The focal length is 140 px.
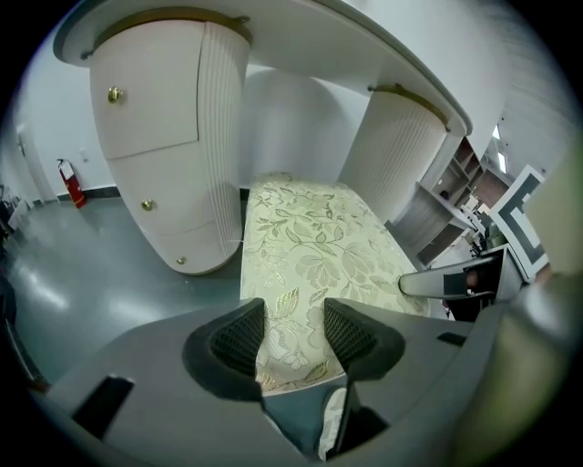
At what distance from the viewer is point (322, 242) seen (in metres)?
0.136

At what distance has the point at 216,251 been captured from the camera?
0.435 metres

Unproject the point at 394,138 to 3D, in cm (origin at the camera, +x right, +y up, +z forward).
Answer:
(28.9, 26.5, 29.1)

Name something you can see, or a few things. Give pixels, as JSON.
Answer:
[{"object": "dressing table", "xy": [164, 136]}]

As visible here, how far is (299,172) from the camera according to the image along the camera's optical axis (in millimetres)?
753

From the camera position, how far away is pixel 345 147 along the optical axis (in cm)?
66.1

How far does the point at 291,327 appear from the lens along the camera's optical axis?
94mm

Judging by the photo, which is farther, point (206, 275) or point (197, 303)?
point (206, 275)

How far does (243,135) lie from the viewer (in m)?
0.565

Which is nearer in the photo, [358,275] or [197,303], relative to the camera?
[358,275]

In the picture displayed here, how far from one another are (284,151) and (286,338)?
29.75 inches

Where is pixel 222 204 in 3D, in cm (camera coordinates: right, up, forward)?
(-20.1, 7.7, 36.4)

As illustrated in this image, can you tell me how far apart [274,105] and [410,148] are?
1.868 feet

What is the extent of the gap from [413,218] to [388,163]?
935mm

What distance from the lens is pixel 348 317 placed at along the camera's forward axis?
0.217 feet

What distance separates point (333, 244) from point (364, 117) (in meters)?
0.501

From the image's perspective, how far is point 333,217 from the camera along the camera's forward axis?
6.21 inches

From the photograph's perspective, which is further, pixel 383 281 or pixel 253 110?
pixel 253 110
